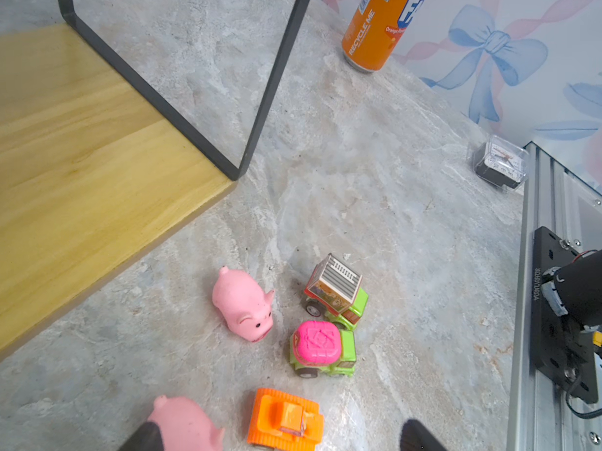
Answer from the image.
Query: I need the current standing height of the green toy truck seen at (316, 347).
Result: about 3.5 cm
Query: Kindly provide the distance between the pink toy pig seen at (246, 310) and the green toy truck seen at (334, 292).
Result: about 6.2 cm
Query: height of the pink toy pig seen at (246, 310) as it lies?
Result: about 2.9 cm
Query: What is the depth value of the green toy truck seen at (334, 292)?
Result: about 22.8 cm
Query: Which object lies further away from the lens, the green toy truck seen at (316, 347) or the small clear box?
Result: the small clear box
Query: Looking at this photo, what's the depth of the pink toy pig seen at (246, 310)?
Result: about 20.9 cm
